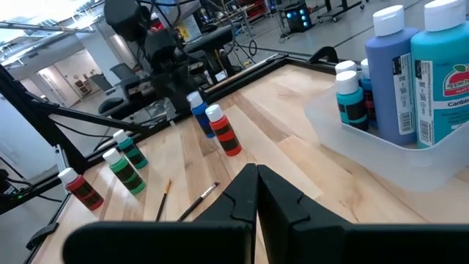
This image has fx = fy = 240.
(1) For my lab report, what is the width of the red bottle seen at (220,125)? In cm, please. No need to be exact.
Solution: 3 cm
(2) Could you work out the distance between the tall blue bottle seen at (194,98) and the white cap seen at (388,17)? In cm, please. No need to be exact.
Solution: 34 cm
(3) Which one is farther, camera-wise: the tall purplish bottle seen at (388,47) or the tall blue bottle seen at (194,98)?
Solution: the tall blue bottle
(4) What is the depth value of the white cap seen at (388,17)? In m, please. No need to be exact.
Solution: 0.24 m
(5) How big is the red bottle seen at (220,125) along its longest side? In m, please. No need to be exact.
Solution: 0.10 m
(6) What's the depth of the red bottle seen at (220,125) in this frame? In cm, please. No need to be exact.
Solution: 42 cm
